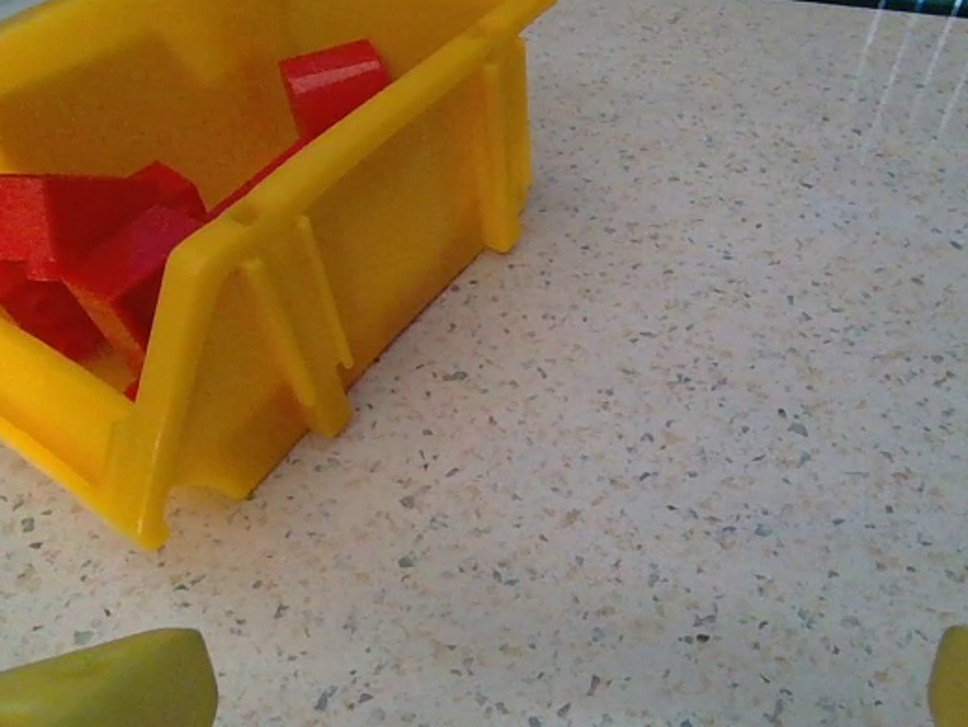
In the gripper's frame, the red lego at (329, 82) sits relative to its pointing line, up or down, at 5.9 cm up.
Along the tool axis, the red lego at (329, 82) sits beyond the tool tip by 19.5 cm.
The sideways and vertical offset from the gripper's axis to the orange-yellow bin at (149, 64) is 13.0 cm left and 6.6 cm up.
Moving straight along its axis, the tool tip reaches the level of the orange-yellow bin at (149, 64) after 17.9 cm.
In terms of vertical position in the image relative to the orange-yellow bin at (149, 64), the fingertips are further down.
